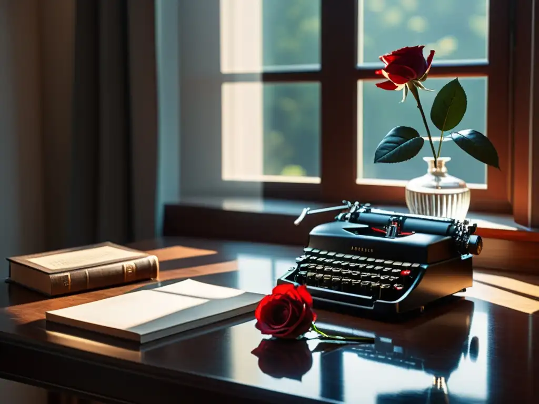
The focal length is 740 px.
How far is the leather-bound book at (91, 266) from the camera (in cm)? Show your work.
Opposite edges: (10, 280), (157, 257)
True span ≈ 30.1 cm
Apparent span = √((157 - 10)² + (280 - 257)²) = 149 px
Depth = focal length · true span / apparent span = 740 · 30.1 / 149 = 149.5 cm
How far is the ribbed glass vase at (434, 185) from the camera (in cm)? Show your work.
Opposite edges: (404, 189), (470, 190)
True span ≈ 14.6 cm
Apparent span = √((470 - 404)² + (190 - 189)²) = 66 px
Depth = focal length · true span / apparent span = 740 · 14.6 / 66 = 163.7 cm
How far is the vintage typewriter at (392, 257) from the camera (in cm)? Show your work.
Opposite edges: (293, 222), (479, 253)
True span ≈ 34.6 cm
Apparent span = √((479 - 293)² + (253 - 222)²) = 189 px
Depth = focal length · true span / apparent span = 740 · 34.6 / 189 = 135.5 cm
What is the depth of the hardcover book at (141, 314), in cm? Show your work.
Opposite edges: (45, 314), (264, 295)
True span ≈ 37.1 cm
Apparent span = √((264 - 45)² + (314 - 295)²) = 220 px
Depth = focal length · true span / apparent span = 740 · 37.1 / 220 = 124.8 cm
